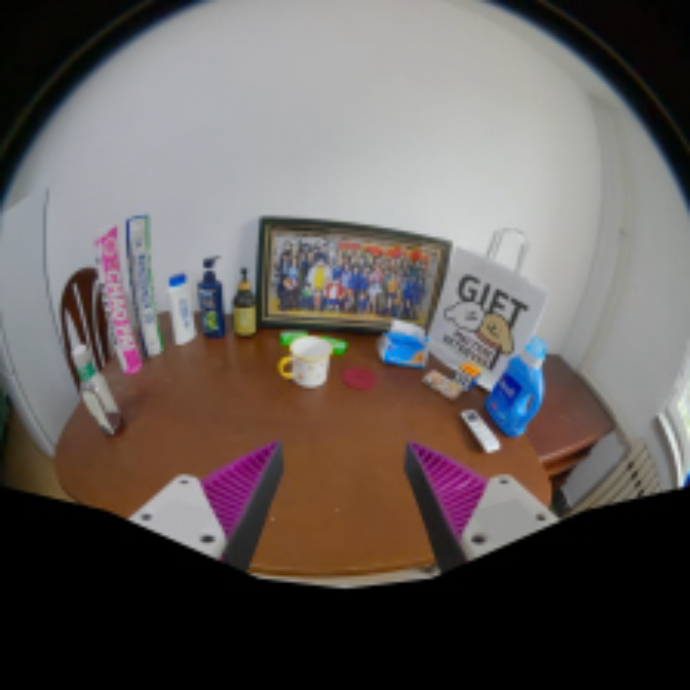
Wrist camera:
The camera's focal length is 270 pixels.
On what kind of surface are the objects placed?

The objects are placed on a brown wooden table with a rounded edge.

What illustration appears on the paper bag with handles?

The bag bears a cartoon illustration of animal-like characters beneath large dark lettering.

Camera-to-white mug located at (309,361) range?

I'd say 0.582 m.

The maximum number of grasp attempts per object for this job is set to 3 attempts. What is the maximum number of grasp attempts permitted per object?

3 attempts

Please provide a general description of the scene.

Various household items, including bottles, boxes and a remote control, are arranged on a table against a plain, light-coloured wall. A framed group photograph stands towards the back, with a paper bag beside it. Two gripper fingers with purple ribbed inner parts extend into the foreground.

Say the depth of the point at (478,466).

Approximately 0.479 m.

